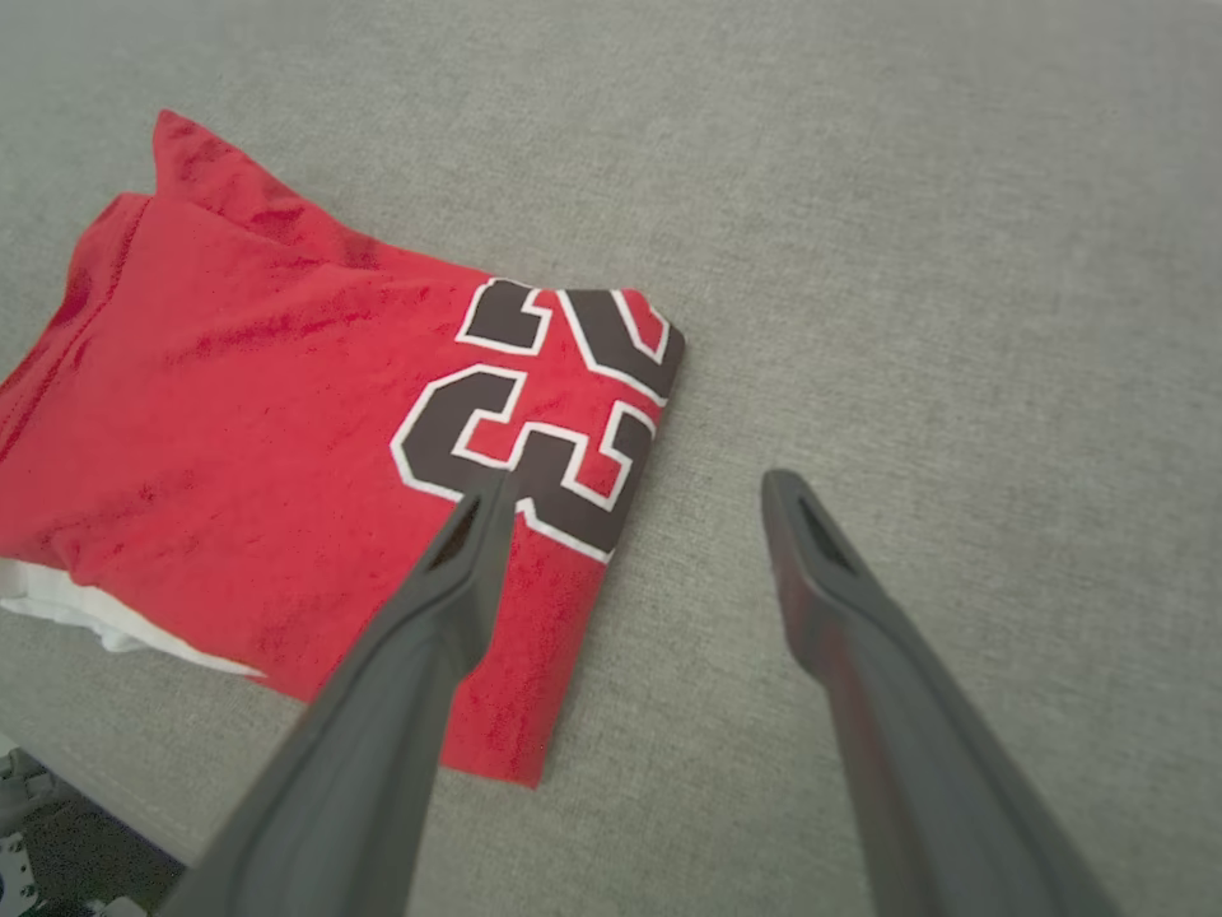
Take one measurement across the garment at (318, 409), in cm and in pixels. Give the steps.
Actual size ≈ 15.5 cm
Endpoints: (218, 668), (382, 244)
Size in pixels = √((382 - 218)² + (668 - 244)²) = 455 px
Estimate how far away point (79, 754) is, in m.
0.20
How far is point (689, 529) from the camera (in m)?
0.19
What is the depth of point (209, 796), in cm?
19.0
